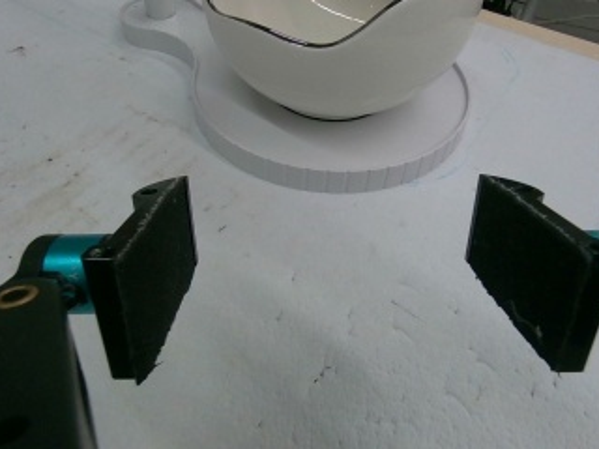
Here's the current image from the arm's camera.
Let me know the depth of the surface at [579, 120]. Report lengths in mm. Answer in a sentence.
That's 249 mm.
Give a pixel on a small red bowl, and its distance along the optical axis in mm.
I can't see the small red bowl here.
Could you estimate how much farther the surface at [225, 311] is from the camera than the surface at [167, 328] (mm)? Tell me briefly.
Estimated 69 mm.
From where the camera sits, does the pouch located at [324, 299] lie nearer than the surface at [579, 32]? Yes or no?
I can't see the pouch here.
